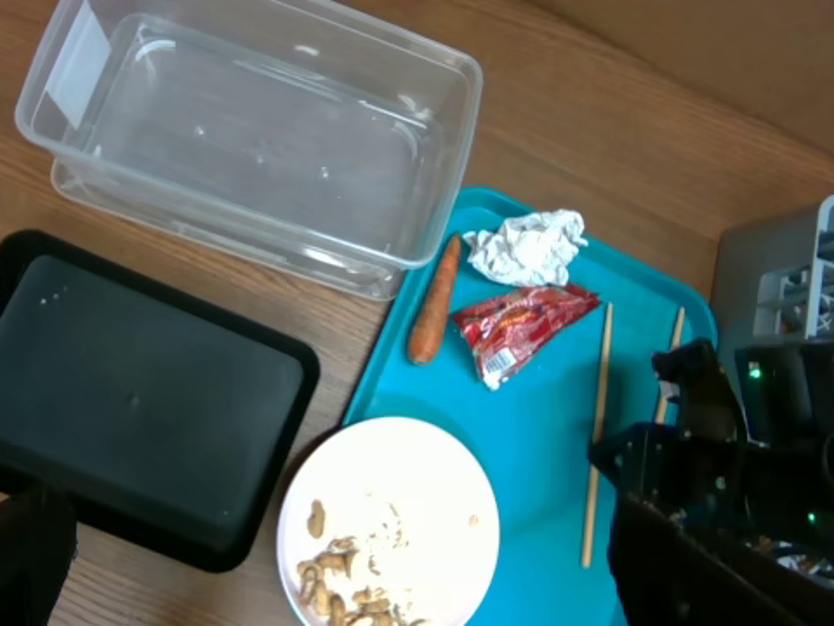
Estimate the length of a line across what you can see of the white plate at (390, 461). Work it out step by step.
Actual size ≈ 18.1 cm
Opposite edges: (280, 521), (497, 521)
Apparent size = 497 − 280 = 217 px
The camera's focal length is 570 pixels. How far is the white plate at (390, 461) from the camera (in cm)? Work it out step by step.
Depth = focal length × actual size / apparent size = 570 × 18.1 / 217 = 47.5 cm
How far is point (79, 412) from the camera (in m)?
0.45
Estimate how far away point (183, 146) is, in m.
0.50
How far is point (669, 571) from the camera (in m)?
0.08
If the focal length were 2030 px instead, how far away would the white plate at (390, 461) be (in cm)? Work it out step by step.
Depth = focal length × actual size / apparent size = 2030 × 18.1 / 217 = 169.3 cm
